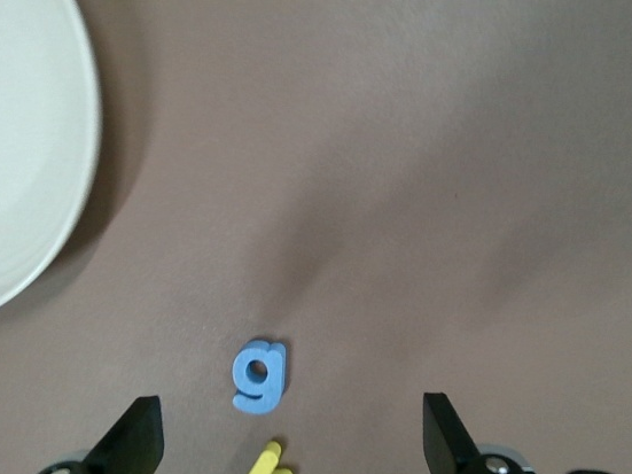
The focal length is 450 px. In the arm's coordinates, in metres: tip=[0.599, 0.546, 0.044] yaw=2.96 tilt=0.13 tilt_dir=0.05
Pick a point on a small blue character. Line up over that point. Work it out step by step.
Small blue character: at (258, 367)
Where the gripper would land: (309, 355)
Offset right in the picture ≈ -0.023 m
Offset up in the picture ≈ -0.006 m
Picture right, in the arm's axes = (cos(yaw), sin(yaw)) = (cos(2.96), sin(2.96)) = (-0.984, 0.181)
Picture up, in the arm's axes = (-sin(yaw), cos(yaw)) = (-0.181, -0.984)
Move = offset right × picture right + offset up × picture up = -0.023 × (-0.984, 0.181) + (-0.006) × (-0.181, -0.984) = (0.024, 0.002) m
Target = tip + move = (0.599, 0.546) + (0.024, 0.002) = (0.623, 0.548) m
Distance to move = √(0.024² + 0.002²) = 0.024 m
Lined up before moving (within 0.02 m)? 0.024 ≥ 0.02, so no
